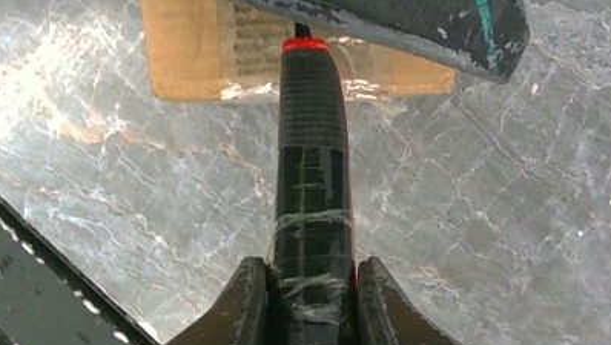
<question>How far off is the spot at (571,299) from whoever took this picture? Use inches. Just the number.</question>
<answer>13.6</answer>
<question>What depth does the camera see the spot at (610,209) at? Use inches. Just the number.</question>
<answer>13.5</answer>
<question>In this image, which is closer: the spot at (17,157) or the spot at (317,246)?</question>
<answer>spot at (317,246)</answer>
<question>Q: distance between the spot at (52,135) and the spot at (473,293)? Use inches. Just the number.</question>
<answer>8.8</answer>
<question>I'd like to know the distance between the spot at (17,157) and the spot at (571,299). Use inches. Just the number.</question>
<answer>11.4</answer>
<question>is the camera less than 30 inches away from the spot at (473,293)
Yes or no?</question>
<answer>yes</answer>
